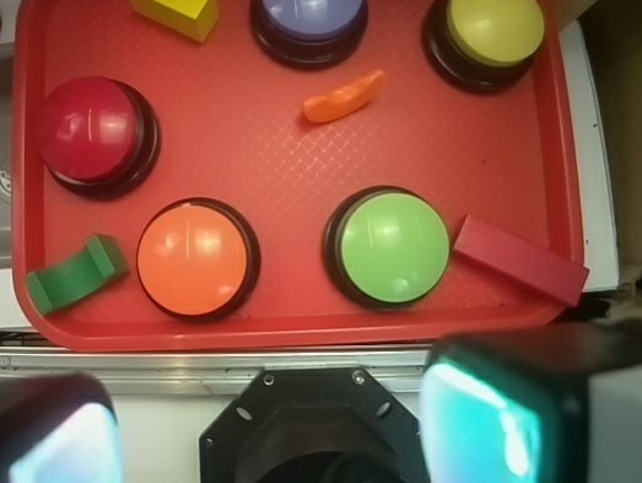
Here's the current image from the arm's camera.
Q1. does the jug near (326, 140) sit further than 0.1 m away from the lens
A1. Jug not visible

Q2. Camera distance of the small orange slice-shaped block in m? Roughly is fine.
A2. 0.28

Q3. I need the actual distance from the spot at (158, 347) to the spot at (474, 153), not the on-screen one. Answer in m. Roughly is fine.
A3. 0.27

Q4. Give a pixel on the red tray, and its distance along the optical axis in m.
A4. (271, 321), 0.28 m

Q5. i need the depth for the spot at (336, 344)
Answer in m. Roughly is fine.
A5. 0.29

